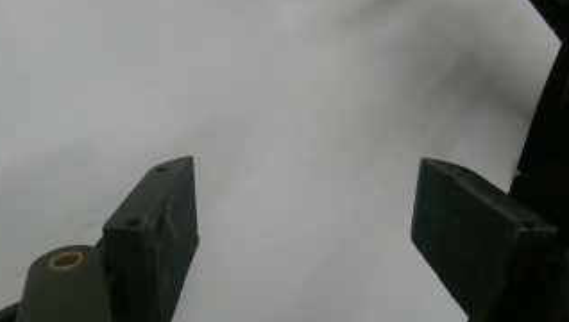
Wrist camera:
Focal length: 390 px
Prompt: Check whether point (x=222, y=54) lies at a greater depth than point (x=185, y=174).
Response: Yes

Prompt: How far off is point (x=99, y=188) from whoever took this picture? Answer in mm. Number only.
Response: 136

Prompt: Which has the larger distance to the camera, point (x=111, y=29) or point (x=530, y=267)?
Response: point (x=111, y=29)

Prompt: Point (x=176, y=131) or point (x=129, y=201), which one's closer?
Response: point (x=129, y=201)

